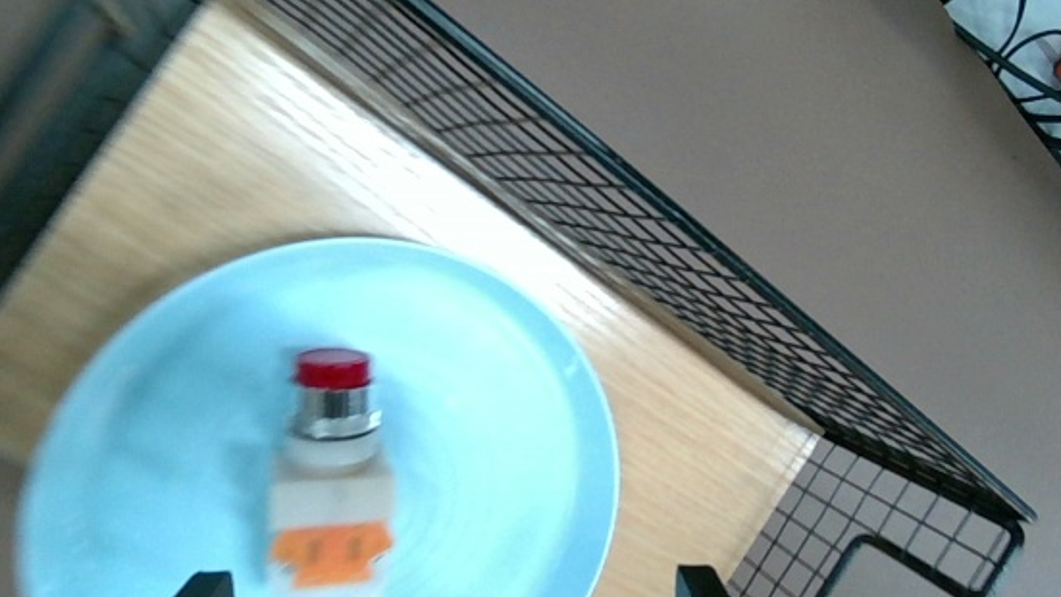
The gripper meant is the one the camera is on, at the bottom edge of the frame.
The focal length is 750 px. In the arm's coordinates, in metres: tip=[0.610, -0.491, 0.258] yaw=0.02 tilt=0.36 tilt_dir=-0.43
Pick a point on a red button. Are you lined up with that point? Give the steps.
Red button: pixel (332, 370)
Spot straight below the gripper: (381, 419)
Gap right in the image: about -0.015 m
Gap up in the image: about 0.019 m
Image right, in the arm's axes = (cos(yaw), sin(yaw)) = (cos(0.02), sin(0.02)) = (1.000, 0.020)
Image up, in the arm's axes = (-sin(yaw), cos(yaw)) = (-0.020, 1.000)
Move = gap right * image right + gap up * image up = -0.015 * (1.000, 0.020) + 0.019 * (-0.020, 1.000) = (-0.015, 0.019) m
Goal = tip + move = (0.610, -0.491) + (-0.015, 0.019) = (0.595, -0.472) m
Distance to move = sqrt((-0.015)^2 + 0.019^2) = 0.024 m
Lined up (within 0.02 m)? 0.024 >= 0.02, so no
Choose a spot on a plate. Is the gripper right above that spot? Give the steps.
Plate: pixel (147, 482)
Spot straight below the gripper: (381, 419)
Gap right in the image: about -0.077 m
Gap up in the image: about -0.017 m
Image right, in the arm's axes = (cos(yaw), sin(yaw)) = (cos(0.02), sin(0.02)) = (1.000, 0.020)
Image up, in the arm's axes = (-sin(yaw), cos(yaw)) = (-0.020, 1.000)
Move = gap right * image right + gap up * image up = -0.077 * (1.000, 0.020) + (-0.017) * (-0.020, 1.000) = (-0.077, -0.019) m
Goal = tip + move = (0.610, -0.491) + (-0.077, -0.019) = (0.533, -0.510) m
Distance to move = sqrt((-0.077)^2 + (-0.019)^2) = 0.079 m
Lined up (within 0.02 m)? 0.079 >= 0.02, so no
